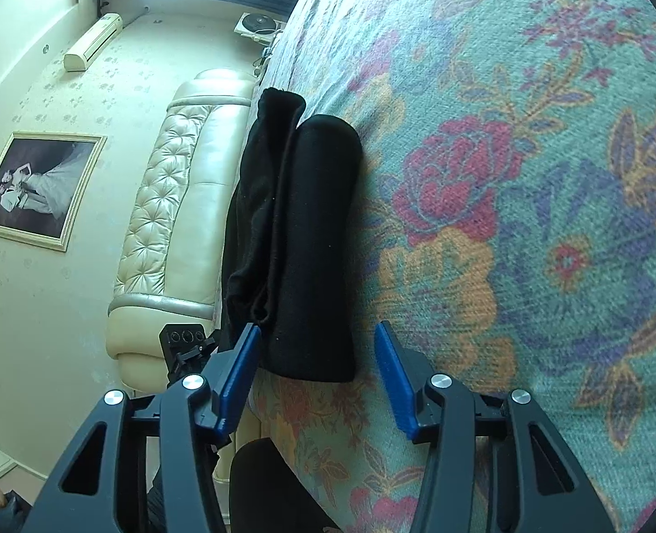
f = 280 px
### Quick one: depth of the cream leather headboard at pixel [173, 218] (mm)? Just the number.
1274

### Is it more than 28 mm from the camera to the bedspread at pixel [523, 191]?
yes

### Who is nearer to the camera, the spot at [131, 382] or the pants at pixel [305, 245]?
pants at pixel [305, 245]

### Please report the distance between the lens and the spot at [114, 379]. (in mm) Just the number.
1169

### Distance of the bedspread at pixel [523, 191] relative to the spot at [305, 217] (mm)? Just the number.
106

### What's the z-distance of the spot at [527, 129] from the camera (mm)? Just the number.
61

